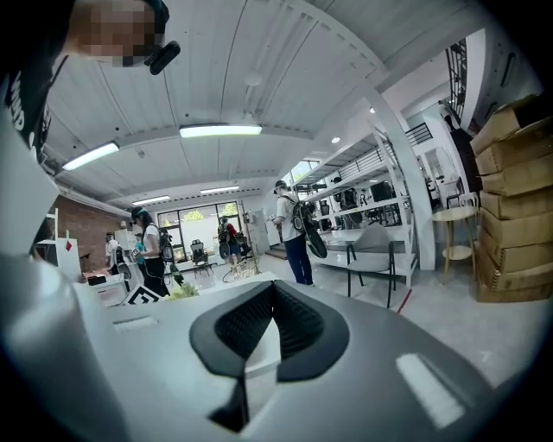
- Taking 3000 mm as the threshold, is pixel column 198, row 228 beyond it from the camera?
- yes
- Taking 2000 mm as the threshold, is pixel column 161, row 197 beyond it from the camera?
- yes
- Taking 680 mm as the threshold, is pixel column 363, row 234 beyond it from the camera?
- yes
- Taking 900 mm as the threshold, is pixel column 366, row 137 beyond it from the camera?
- yes
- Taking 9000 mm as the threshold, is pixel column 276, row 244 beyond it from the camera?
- no
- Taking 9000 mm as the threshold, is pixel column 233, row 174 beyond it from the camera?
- no
